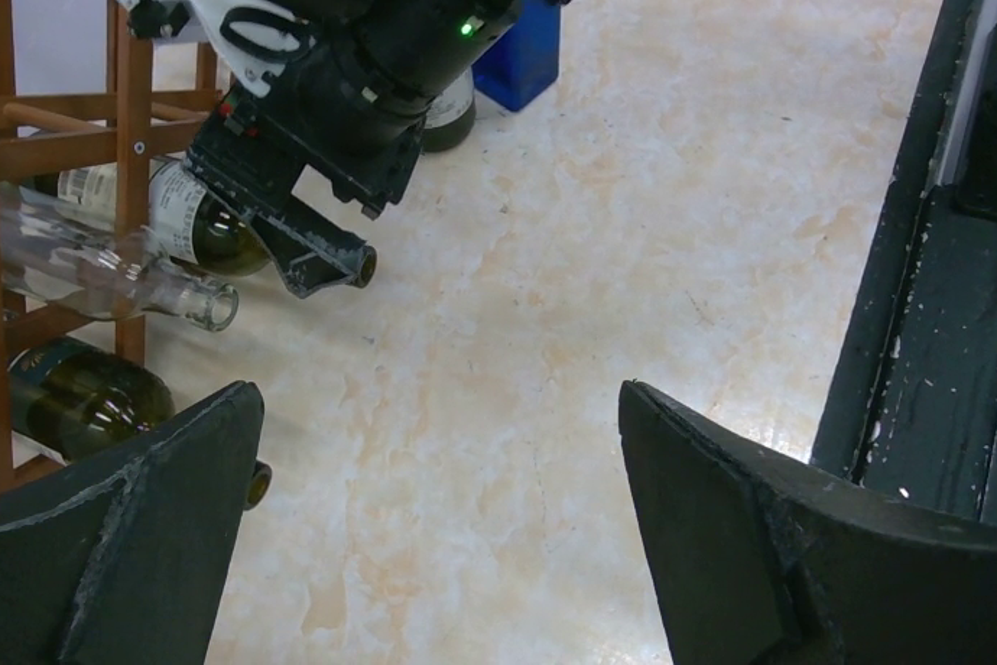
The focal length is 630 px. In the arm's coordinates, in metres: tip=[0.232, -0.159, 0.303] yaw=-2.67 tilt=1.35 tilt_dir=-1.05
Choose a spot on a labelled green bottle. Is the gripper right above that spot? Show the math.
Labelled green bottle: at (211, 242)
Where the gripper would land: (529, 549)
Gap right in the picture ≈ -0.199 m
Gap up in the picture ≈ 0.191 m
Picture right, in the arm's axes = (cos(yaw), sin(yaw)) = (cos(-2.67), sin(-2.67)) = (-0.891, -0.454)
Picture up, in the arm's axes = (-sin(yaw), cos(yaw)) = (0.454, -0.891)
Move = gap right · picture right + gap up · picture up = -0.199 · (-0.891, -0.454) + 0.191 · (0.454, -0.891) = (0.264, -0.080) m
Goal = tip + move = (0.232, -0.159) + (0.264, -0.080) = (0.496, -0.239) m
Length of the move = √(0.264² + (-0.080)²) = 0.276 m
Lined up (within 0.02 m)? 0.276 ≥ 0.02, so no
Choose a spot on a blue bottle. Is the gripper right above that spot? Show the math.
Blue bottle: at (518, 65)
Where the gripper would land: (529, 549)
Gap right in the picture ≈ 0.017 m
Gap up in the picture ≈ 0.373 m
Picture right, in the arm's axes = (cos(yaw), sin(yaw)) = (cos(-2.67), sin(-2.67)) = (-0.891, -0.454)
Picture up, in the arm's axes = (-sin(yaw), cos(yaw)) = (0.454, -0.891)
Move = gap right · picture right + gap up · picture up = 0.017 · (-0.891, -0.454) + 0.373 · (0.454, -0.891) = (0.154, -0.340) m
Goal = tip + move = (0.232, -0.159) + (0.154, -0.340) = (0.386, -0.499) m
Length of the move = √(0.154² + (-0.340)²) = 0.373 m
Lined up (within 0.02 m)? 0.373 ≥ 0.02, so no
